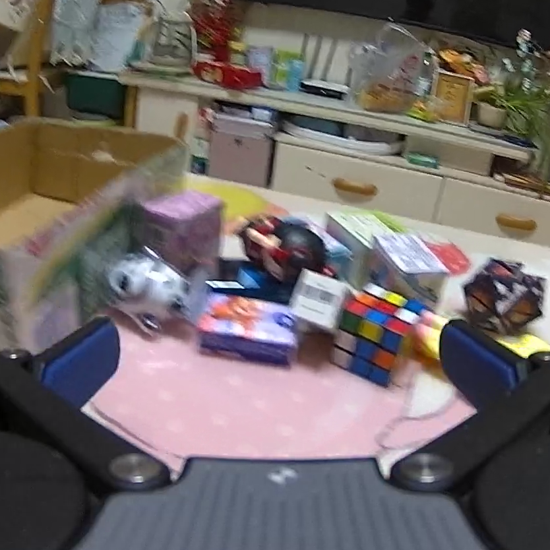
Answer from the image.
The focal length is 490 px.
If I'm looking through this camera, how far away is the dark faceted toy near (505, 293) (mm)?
around 407 millimeters
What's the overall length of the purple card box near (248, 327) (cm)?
around 7.3 centimeters
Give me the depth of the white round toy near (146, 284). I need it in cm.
around 36.1 centimeters
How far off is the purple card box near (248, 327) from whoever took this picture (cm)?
around 35.3 centimeters
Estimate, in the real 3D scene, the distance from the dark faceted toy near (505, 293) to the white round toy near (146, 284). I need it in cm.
around 30.9 centimeters
